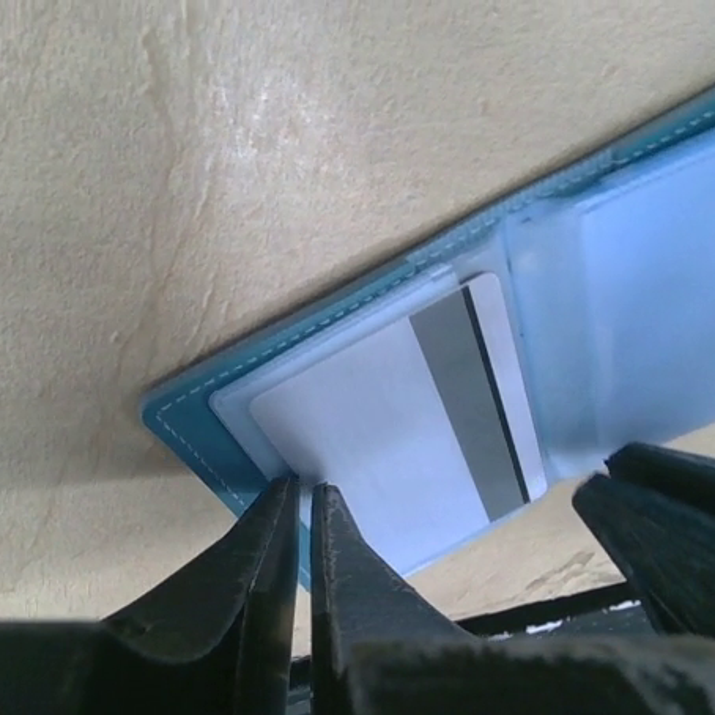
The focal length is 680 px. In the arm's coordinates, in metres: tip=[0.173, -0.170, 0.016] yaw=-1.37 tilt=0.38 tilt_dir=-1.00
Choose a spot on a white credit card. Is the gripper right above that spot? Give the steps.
White credit card: at (388, 413)
Going straight down, the gripper lands at: (289, 459)
Gap right in the picture ~ 0.019 m
Gap up in the picture ~ 0.018 m
Picture right, in the arm's axes = (cos(yaw), sin(yaw)) = (cos(-1.37), sin(-1.37)) = (0.199, -0.980)
Picture up, in the arm's axes = (-sin(yaw), cos(yaw)) = (0.980, 0.199)
Move = gap right * picture right + gap up * picture up = 0.019 * (0.199, -0.980) + 0.018 * (0.980, 0.199) = (0.021, -0.015) m
Target = tip + move = (0.173, -0.170) + (0.021, -0.015) = (0.194, -0.185) m
Distance to move = sqrt(0.021**2 + (-0.015)**2) = 0.026 m
Lined up (within 0.02 m)? 0.026 >= 0.02, so no
